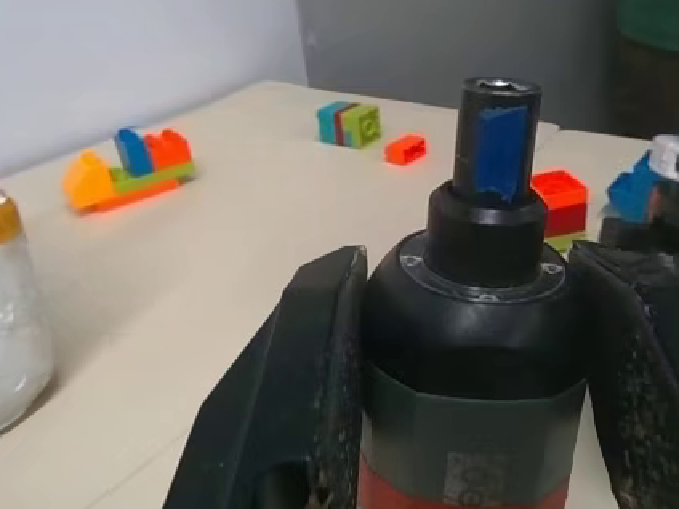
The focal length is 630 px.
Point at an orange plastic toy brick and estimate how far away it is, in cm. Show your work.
Pixel: (407, 149)
Edge pixels: (386, 160), (425, 140)
Size in the image = sqrt((425 - 386)**2 + (160 - 140)**2) = 44 px
Actual size ~ 3.9 cm
Depth = focal length * actual size / size in the image = 630 * 3.9 / 44 = 55.8 cm
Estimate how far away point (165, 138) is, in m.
0.510
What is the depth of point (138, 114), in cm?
67.1
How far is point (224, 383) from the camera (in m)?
0.067
